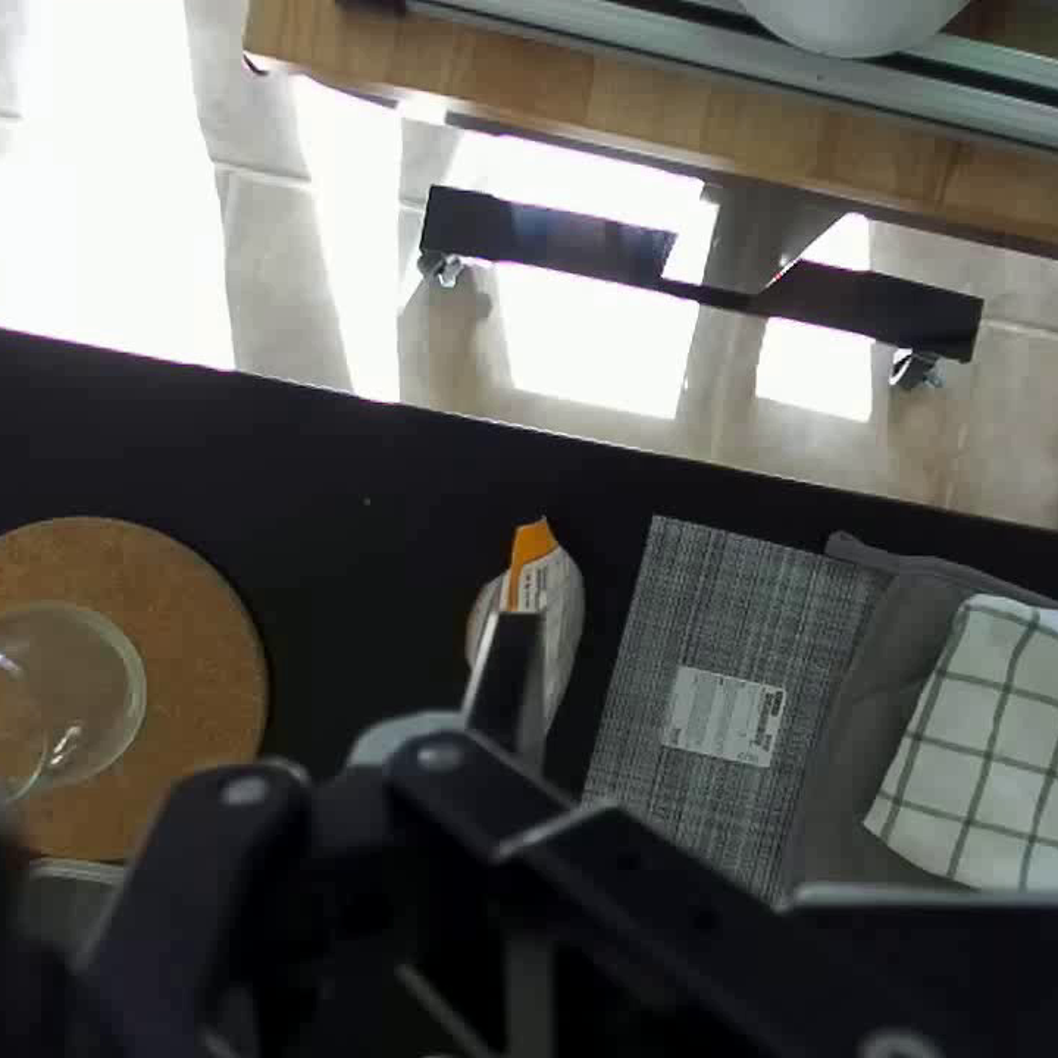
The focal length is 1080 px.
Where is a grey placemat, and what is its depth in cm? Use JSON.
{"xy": [751, 607], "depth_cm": 57.6}
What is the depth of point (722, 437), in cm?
146.1
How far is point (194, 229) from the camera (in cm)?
142.4
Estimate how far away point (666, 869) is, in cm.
9.0
